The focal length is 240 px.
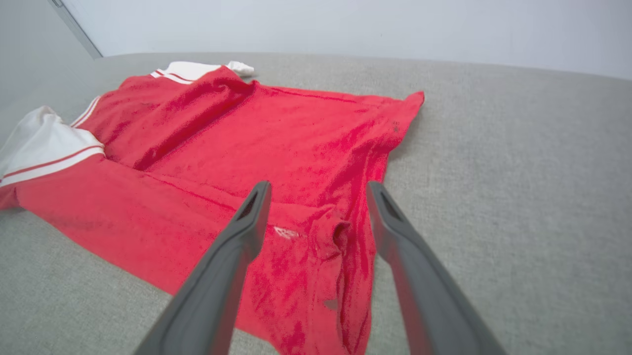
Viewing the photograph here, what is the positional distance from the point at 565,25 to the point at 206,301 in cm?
62.5

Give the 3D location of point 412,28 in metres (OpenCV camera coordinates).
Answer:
(0.191, -0.286, 0.466)

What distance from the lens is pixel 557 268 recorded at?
5.58 inches

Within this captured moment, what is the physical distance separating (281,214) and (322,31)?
1.632ft

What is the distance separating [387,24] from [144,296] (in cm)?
56.3

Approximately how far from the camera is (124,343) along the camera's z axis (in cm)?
15.0

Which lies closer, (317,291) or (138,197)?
(317,291)

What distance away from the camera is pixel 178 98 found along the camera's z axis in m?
0.268

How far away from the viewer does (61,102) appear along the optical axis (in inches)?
14.72

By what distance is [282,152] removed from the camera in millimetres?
223

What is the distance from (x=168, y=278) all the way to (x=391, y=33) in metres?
0.546

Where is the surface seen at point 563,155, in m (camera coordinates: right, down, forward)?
(0.209, -0.016, 0.193)

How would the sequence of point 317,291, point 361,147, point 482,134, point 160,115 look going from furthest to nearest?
point 160,115
point 482,134
point 361,147
point 317,291

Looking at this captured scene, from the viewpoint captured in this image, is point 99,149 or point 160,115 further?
point 160,115

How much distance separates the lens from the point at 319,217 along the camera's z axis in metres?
0.153

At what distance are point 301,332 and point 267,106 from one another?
223 mm

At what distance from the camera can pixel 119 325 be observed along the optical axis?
15.6 cm

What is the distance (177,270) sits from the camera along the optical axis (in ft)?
0.548

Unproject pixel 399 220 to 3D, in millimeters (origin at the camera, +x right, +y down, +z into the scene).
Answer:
(29, 16, 84)

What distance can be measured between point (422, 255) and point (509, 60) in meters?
0.566

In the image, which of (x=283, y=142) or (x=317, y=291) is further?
(x=283, y=142)

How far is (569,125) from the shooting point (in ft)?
0.705

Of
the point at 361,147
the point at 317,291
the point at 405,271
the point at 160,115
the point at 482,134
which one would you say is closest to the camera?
the point at 405,271
